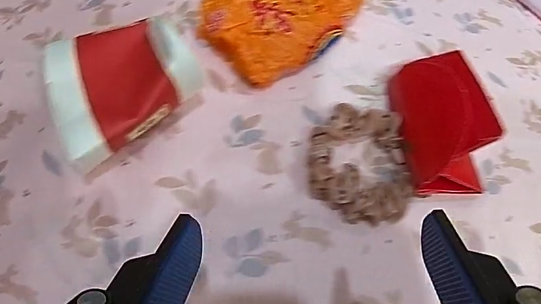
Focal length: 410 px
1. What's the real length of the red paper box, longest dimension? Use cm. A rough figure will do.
9 centimeters
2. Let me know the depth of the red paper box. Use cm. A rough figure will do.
23 centimeters
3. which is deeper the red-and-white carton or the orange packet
the orange packet
